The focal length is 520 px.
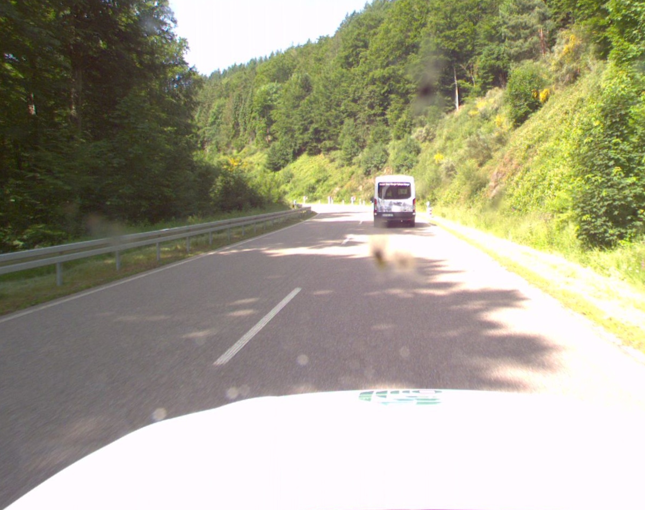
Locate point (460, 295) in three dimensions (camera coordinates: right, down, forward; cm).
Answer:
(211, 60, 774)

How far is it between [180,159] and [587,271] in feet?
73.3

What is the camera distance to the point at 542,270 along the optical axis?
9710 mm

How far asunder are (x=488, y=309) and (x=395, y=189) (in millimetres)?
17367

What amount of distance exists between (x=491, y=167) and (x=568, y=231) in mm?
21912

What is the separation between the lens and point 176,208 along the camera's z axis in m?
27.0

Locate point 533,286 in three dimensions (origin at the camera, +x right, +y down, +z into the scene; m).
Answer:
(3.56, 0.52, 8.46)

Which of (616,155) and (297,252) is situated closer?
(616,155)

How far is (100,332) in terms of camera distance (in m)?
6.66

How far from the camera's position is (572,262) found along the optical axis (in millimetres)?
11032

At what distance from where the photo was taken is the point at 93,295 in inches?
366

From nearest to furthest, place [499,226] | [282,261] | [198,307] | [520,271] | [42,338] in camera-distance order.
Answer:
[42,338] < [198,307] < [520,271] < [282,261] < [499,226]

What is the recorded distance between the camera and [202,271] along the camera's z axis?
38.6ft

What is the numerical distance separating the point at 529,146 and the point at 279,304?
23937 mm

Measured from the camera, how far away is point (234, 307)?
7689 mm

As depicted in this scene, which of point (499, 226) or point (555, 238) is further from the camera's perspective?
point (499, 226)

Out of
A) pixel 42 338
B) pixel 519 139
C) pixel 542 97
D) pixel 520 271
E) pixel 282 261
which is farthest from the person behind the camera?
pixel 542 97

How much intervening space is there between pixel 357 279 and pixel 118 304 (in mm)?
3874

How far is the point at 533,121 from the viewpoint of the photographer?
33.4 m

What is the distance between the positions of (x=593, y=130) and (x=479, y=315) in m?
7.59

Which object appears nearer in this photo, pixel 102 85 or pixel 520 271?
pixel 520 271

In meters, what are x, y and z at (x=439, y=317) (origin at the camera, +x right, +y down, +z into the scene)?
(1.49, 0.76, 6.49)

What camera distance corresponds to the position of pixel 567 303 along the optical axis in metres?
6.95
